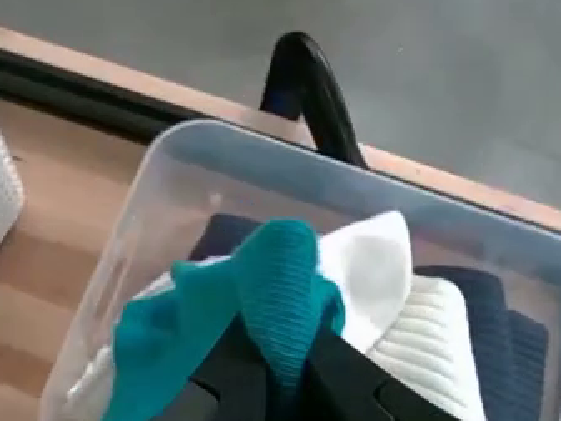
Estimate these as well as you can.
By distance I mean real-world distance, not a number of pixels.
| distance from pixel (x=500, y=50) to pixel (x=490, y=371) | 1507 millimeters |
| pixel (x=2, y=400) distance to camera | 237 millimeters |
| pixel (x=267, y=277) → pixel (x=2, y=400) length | 210 millimeters |
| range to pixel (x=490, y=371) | 230 millimeters |
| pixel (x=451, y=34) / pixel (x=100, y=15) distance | 939 millimeters |
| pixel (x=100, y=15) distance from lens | 1351 millimeters |
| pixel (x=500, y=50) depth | 1559 millimeters |
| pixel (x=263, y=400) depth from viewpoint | 67 millimeters |
